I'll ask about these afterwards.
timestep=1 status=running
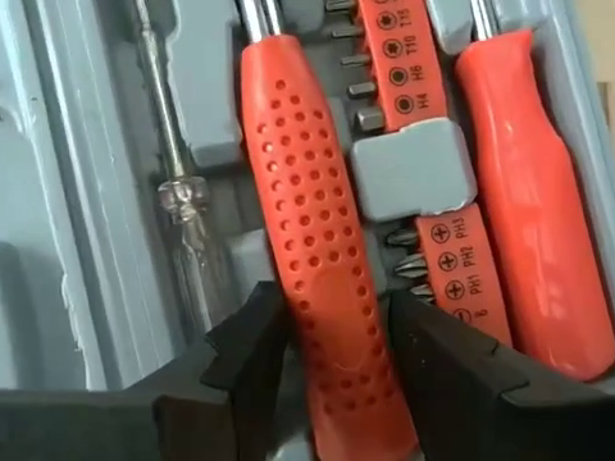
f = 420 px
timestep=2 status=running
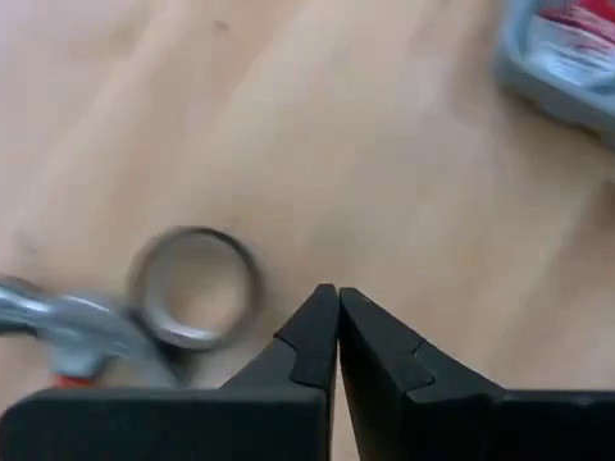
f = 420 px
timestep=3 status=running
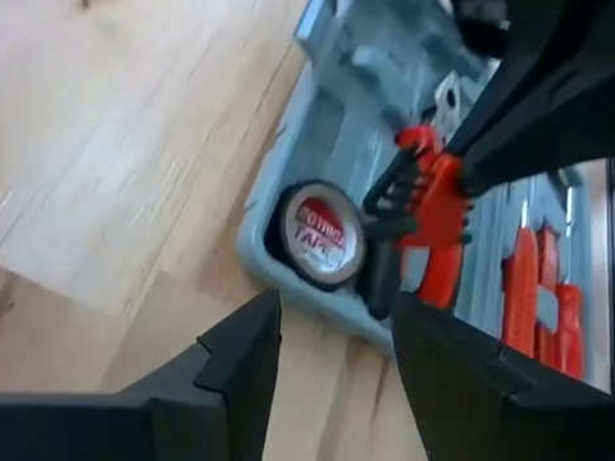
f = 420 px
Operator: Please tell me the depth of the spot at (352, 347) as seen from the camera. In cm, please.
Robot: 18.2 centimeters.
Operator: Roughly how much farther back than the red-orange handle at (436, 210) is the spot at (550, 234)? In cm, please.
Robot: 13.4 centimeters.
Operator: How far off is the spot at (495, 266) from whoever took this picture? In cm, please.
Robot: 23.8 centimeters.
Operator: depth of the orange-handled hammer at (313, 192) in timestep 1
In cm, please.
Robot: 9.4 centimeters.
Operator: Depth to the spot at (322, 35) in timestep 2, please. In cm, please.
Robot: 15.4 centimeters.
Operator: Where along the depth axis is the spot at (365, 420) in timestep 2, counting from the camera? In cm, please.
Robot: 7.8 centimeters.
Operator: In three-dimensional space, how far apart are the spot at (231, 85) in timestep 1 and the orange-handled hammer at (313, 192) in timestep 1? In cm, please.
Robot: 3.2 centimeters.
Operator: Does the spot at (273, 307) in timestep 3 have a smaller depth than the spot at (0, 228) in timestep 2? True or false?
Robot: True.
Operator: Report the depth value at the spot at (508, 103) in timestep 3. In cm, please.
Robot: 14.4 centimeters.
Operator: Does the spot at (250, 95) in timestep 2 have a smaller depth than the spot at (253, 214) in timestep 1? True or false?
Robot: False.
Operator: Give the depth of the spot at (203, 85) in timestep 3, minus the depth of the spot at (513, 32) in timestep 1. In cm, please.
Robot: 6.3 centimeters.
